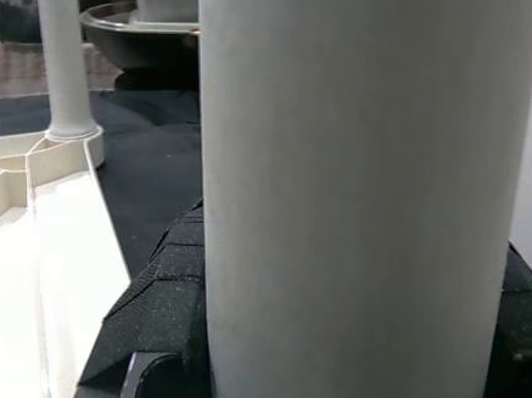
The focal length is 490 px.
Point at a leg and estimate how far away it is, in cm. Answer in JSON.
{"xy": [371, 145], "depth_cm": 5.4}
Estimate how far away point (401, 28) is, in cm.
5.2
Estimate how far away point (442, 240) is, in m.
0.05
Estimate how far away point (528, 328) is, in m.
0.06
